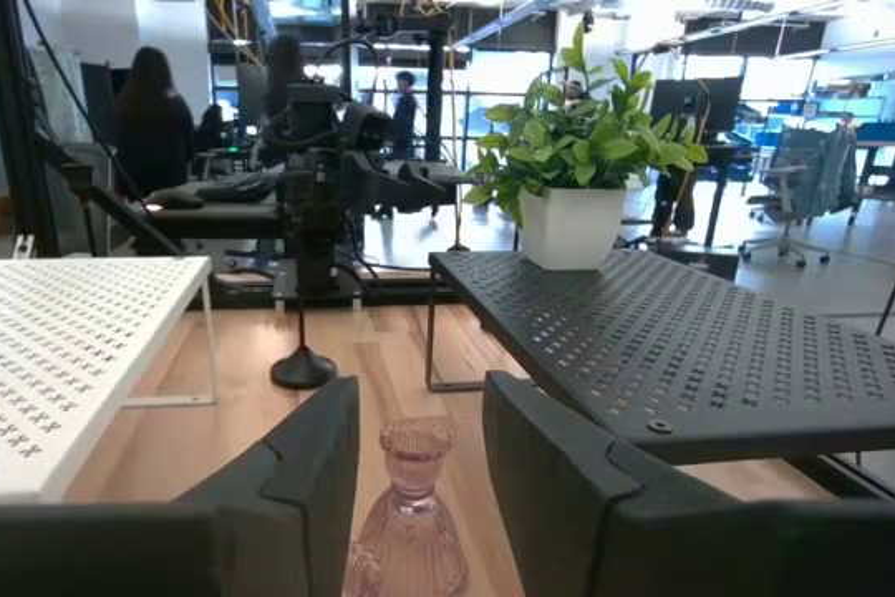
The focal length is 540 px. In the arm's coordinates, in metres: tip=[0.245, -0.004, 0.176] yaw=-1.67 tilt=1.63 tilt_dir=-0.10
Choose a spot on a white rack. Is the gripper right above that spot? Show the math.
White rack: pixel (24, 339)
Where the gripper would land: below the image
Gap right in the image ≈ -0.195 m
Gap up in the image ≈ 0.163 m
Image right, in the arm's axes = (cos(yaw), sin(yaw)) = (cos(-1.67), sin(-1.67)) = (-0.099, -0.995)
Image up, in the arm's axes = (-sin(yaw), cos(yaw)) = (0.995, -0.099)
Move = gap right * image right + gap up * image up = -0.195 * (-0.099, -0.995) + 0.163 * (0.995, -0.099) = (0.181, 0.178) m
New position = tip + move = (0.245, -0.004) + (0.181, 0.178) = (0.426, 0.174) m
Distance to move = sqrt(0.181^2 + 0.178^2) = 0.254 m
Lined up (within 0.02 m)? 0.254 >= 0.02, so no
